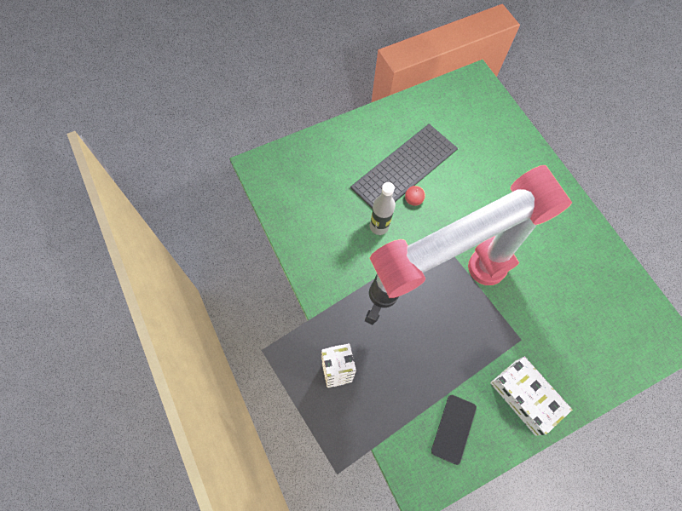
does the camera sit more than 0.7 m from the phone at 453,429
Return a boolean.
True

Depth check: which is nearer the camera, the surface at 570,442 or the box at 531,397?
box at 531,397

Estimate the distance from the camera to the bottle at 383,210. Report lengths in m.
1.35

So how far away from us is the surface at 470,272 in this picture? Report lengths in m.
1.44

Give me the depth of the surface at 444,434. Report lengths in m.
1.27

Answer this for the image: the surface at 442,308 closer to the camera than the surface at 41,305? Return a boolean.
True

